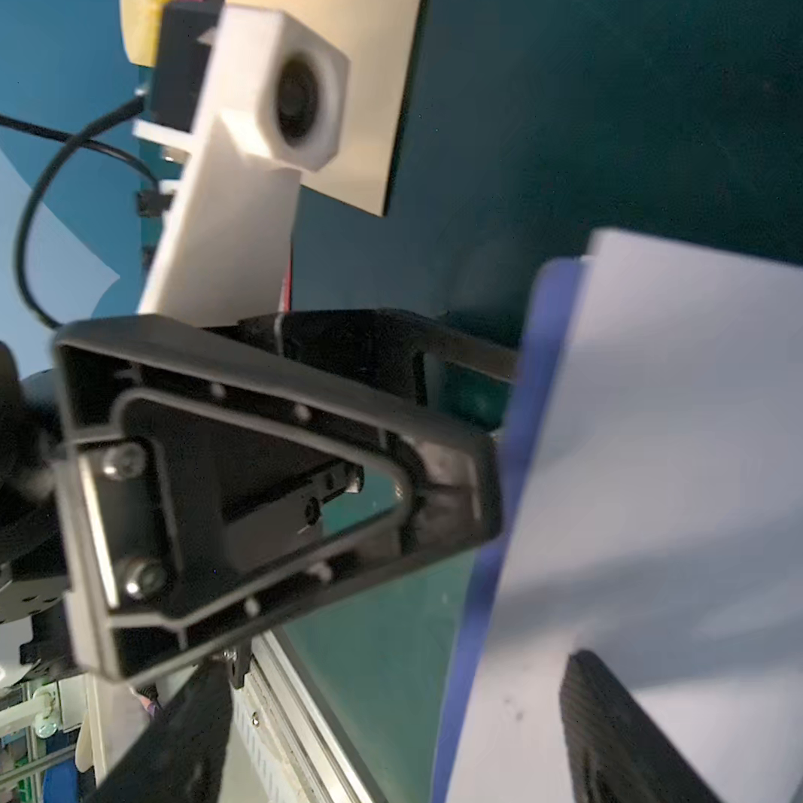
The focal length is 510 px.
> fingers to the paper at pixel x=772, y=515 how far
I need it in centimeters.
7.9
